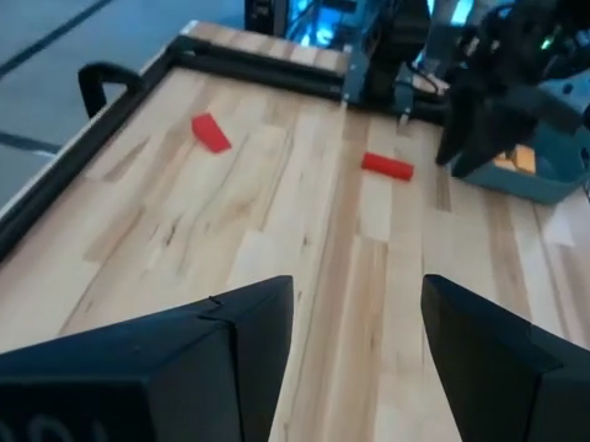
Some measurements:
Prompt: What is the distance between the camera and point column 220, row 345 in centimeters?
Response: Its depth is about 6.2cm.

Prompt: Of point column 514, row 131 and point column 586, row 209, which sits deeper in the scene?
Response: Looks like point column 586, row 209.

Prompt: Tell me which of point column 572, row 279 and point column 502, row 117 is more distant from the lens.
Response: Probably point column 572, row 279.

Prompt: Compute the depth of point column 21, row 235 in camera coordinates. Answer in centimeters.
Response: It's about 45.3cm away.

